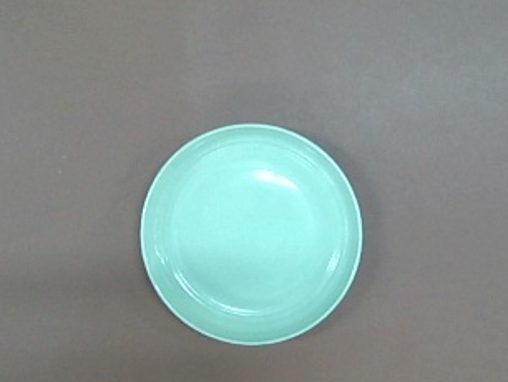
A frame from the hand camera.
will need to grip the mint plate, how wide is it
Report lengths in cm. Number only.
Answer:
19.9
